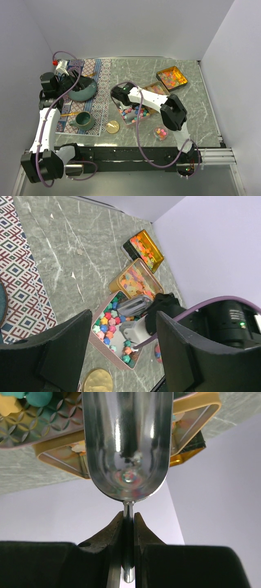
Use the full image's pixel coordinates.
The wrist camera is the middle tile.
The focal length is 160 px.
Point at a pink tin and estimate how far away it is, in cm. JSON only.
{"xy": [107, 351], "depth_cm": 42.1}
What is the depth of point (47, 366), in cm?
7.1
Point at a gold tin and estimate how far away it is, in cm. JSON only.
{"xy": [115, 279], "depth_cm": 53.8}
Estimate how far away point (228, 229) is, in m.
0.734
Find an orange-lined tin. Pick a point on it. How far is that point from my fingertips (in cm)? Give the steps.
Where the fingertips would meet: pixel (123, 314), depth ≈ 14.9 cm
Orange-lined tin: pixel (153, 244), depth ≈ 76.4 cm
Ahead = object depth - fingertip depth = 76.4 - 14.9 = 61.5 cm
Right of the fingertips ≈ 11.7 cm
Down from the fingertips ≈ -25.8 cm
Total distance = sqrt(ahead^2 + right^2 + down^2) = sqrt(61.5^2 + 11.7^2 + (-25.8)^2) = 67.7 cm
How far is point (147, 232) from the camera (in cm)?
86.4
